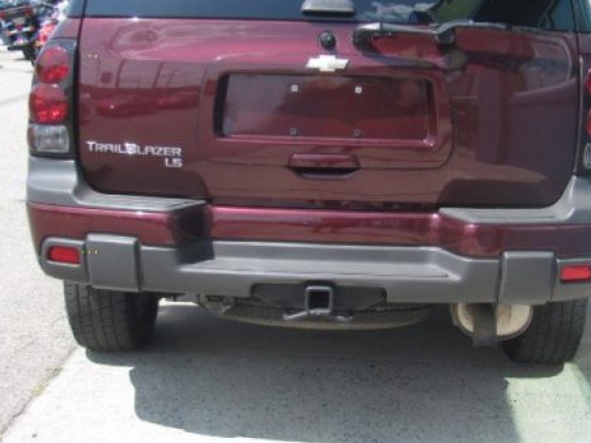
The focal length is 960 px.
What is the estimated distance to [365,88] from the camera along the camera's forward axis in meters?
3.13

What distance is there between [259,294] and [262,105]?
635 mm

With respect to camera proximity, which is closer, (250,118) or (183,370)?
(250,118)

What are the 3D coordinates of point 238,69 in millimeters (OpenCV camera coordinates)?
(-187, -500, 3147)

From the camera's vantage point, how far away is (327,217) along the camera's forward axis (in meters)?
3.20

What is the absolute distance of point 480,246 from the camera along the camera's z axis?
3.12 m

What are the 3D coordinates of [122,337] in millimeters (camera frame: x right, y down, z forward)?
(-726, 488, 4083)

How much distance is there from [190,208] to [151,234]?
16 centimetres

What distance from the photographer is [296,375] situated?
4.08 metres

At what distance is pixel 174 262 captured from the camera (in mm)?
3192

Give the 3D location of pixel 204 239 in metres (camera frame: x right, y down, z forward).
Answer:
(-0.31, 0.06, 3.27)

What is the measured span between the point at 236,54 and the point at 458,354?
1.91 meters

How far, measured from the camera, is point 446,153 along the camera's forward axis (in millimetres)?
3142

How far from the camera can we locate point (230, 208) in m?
3.26

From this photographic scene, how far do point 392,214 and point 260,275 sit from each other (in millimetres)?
484

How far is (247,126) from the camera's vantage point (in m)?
3.19

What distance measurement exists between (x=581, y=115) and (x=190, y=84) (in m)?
1.32

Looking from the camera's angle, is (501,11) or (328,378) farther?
(328,378)

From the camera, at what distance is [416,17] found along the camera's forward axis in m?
3.15

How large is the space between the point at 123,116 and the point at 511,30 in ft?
4.36
